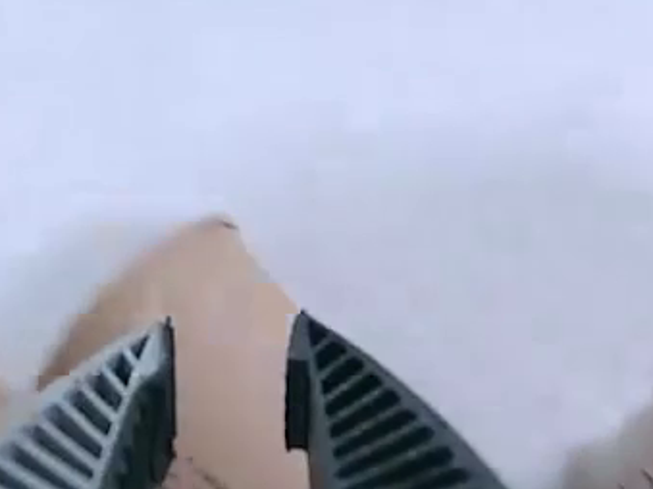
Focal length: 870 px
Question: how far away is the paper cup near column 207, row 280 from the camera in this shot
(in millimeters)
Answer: 206

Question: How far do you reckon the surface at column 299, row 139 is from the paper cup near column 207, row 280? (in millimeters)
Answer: 97

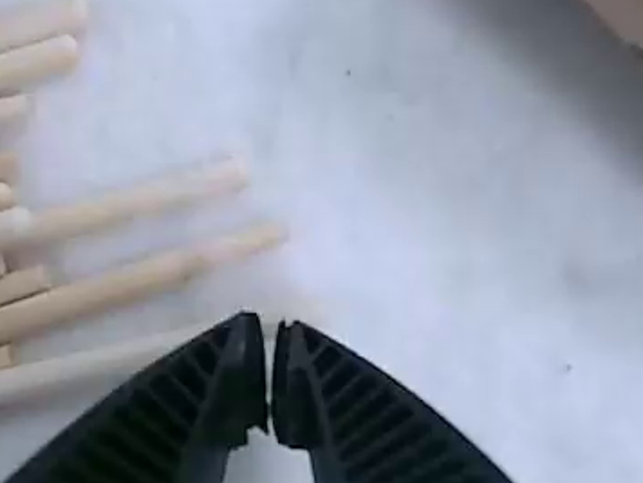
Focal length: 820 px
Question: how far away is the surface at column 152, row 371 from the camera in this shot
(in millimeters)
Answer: 117

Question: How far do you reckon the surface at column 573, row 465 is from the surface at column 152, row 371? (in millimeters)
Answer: 76

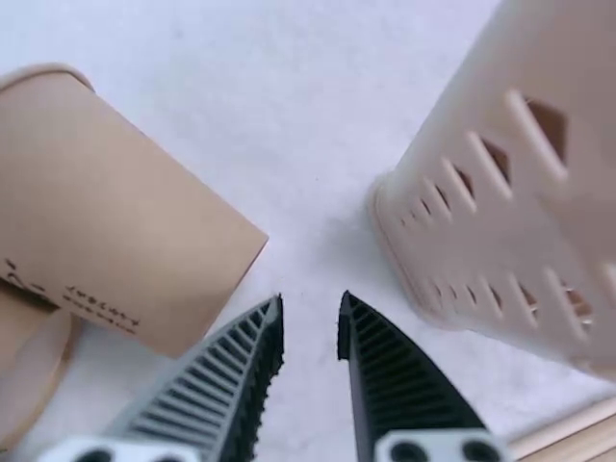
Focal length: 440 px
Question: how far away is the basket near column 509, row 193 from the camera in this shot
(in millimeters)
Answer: 83

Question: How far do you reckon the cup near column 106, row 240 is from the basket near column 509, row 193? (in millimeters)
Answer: 101

